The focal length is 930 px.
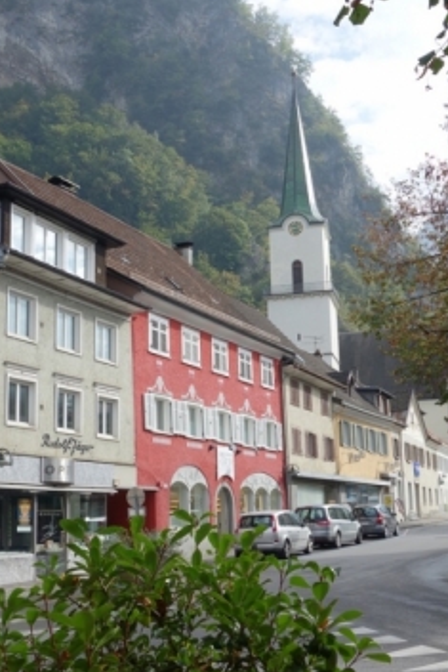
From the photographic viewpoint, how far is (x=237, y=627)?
111 inches

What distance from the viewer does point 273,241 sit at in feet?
249

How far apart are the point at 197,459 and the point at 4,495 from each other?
11.9 metres

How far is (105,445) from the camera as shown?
96.7 ft

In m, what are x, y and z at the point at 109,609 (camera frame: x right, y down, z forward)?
(-0.33, 0.79, 2.67)

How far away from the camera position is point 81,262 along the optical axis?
29.4m

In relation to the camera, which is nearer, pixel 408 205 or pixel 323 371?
pixel 408 205

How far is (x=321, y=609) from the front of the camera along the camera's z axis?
287 centimetres

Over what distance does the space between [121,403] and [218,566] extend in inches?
1098

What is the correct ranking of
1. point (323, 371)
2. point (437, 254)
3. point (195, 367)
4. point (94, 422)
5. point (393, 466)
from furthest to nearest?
point (393, 466) > point (323, 371) > point (195, 367) > point (94, 422) > point (437, 254)

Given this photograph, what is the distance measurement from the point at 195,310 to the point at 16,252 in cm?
1126

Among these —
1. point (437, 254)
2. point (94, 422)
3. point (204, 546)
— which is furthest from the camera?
point (94, 422)

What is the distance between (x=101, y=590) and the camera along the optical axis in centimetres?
284

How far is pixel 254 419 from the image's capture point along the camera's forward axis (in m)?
40.8

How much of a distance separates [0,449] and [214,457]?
13.6 meters

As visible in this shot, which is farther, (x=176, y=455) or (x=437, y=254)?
(x=176, y=455)

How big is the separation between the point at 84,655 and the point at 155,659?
25 cm

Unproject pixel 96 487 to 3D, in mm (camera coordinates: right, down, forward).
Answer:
(-3904, 4647, 28480)

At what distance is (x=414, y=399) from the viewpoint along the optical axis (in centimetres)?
7379

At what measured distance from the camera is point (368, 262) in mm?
18593

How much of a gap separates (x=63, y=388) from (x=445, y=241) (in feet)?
45.6

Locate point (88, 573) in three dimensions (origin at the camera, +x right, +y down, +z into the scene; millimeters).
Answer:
(-421, 740, 2890)

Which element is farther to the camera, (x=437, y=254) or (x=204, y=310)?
(x=204, y=310)
